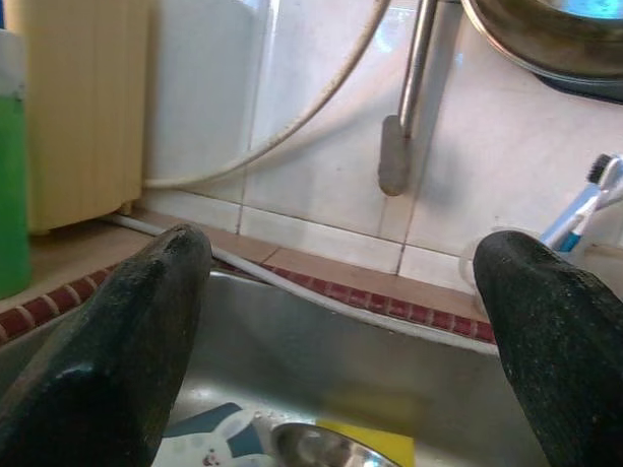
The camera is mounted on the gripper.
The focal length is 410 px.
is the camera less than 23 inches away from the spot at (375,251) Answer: Yes
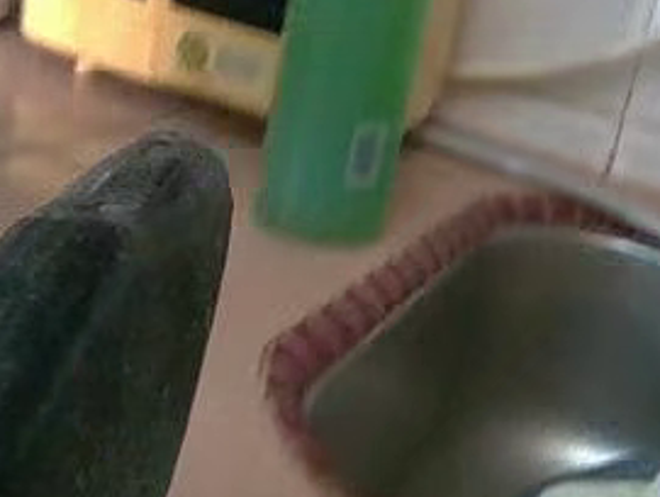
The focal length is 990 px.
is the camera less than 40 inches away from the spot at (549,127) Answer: Yes
